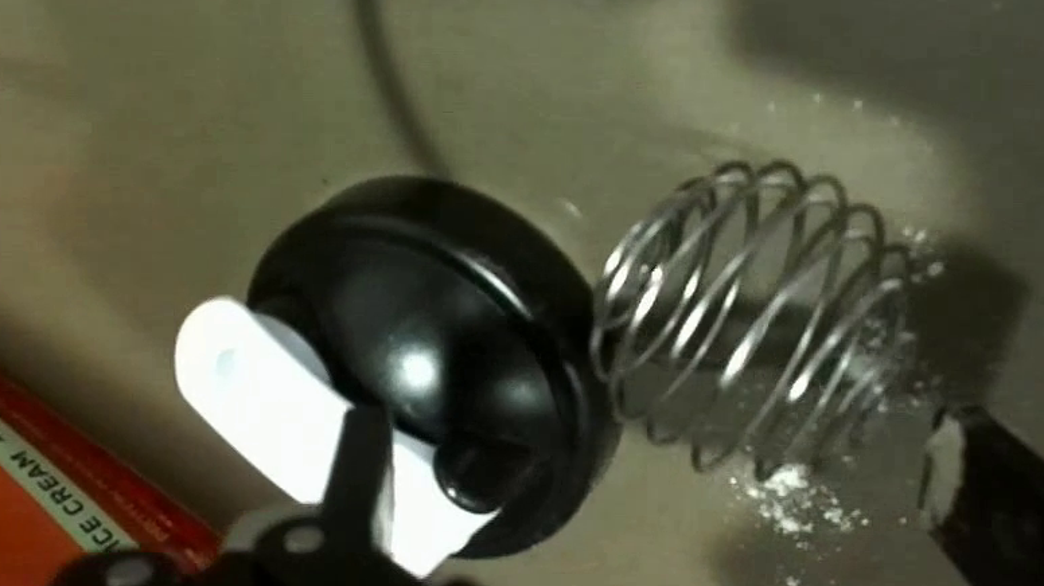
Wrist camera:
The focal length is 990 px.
Would it be wrong to say the coil is in the right half of the picture? Format: JSON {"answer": "no"}
If I flick the coil sideways toward whichever left-or-right border of the image is closest, does it go left or right? Format: JSON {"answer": "right"}
